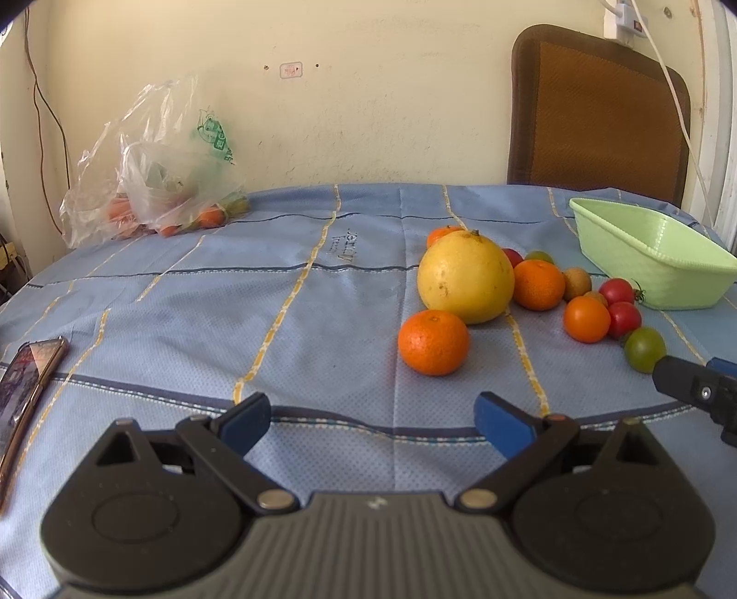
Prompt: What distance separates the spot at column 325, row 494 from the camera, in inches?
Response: Close to 2.4 inches.

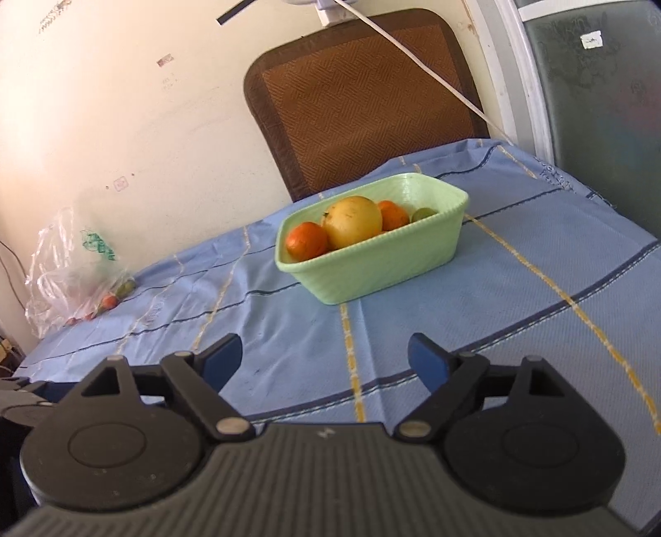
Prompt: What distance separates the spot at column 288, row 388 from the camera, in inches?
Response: Close to 7.9 inches.

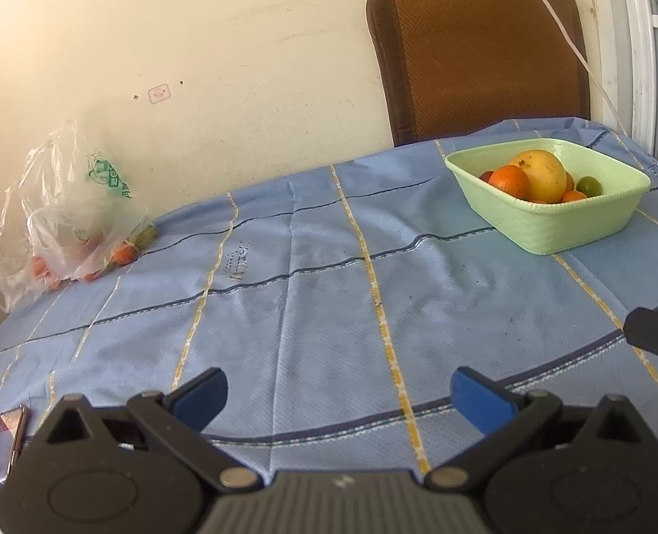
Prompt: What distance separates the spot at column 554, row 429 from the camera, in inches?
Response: Close to 2.8 inches.

